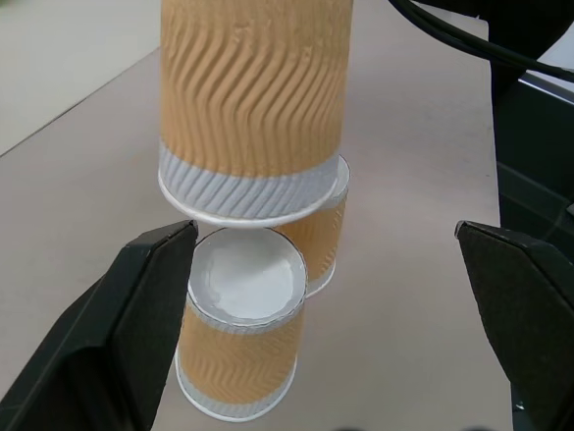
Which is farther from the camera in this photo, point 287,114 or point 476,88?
point 476,88

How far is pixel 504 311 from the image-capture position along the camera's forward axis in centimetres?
8.2

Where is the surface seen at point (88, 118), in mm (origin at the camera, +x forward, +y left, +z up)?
(335, 171, 84)

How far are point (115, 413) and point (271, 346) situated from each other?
9.9 cm

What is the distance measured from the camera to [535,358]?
0.07 m

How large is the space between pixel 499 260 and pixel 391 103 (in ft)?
1.23

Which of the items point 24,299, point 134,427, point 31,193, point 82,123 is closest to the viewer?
point 134,427

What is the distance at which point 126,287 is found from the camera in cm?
6.7

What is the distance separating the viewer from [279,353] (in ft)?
0.55

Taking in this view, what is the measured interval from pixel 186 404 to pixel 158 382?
143mm

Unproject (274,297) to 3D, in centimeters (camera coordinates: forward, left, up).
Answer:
(15.6, 0.5, -3.3)

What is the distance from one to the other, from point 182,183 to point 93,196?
0.18 metres

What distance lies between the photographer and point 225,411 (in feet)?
0.63

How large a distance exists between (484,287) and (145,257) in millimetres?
76

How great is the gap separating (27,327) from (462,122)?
1.417ft

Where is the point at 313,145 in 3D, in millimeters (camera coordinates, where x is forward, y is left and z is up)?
(132, -9, 24)

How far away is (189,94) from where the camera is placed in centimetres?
11.8

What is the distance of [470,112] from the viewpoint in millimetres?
443

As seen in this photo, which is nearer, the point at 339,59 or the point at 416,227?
the point at 339,59

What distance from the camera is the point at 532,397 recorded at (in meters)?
0.07

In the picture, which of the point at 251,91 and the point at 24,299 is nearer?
the point at 251,91

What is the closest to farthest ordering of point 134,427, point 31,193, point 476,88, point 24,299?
1. point 134,427
2. point 24,299
3. point 31,193
4. point 476,88

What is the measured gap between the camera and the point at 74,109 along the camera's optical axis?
340mm
